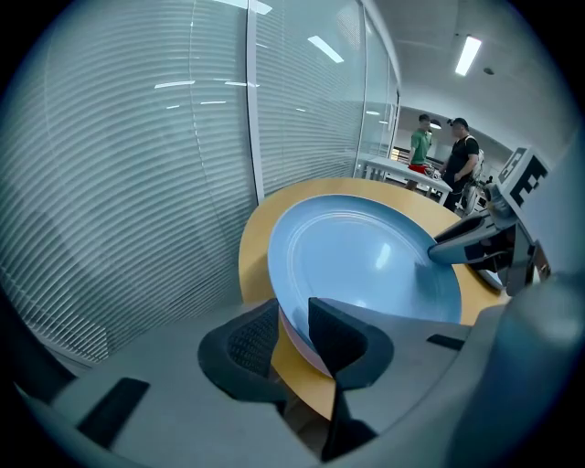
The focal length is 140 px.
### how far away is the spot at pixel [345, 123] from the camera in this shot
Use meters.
About 0.829 meters.

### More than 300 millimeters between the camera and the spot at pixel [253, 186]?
Yep.

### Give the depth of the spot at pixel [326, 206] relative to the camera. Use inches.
About 7.0 inches.

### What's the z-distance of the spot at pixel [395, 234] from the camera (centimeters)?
About 17.6 centimeters.

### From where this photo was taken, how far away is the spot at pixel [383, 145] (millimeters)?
About 2078 millimeters.

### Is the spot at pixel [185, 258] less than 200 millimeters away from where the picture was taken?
Nope.

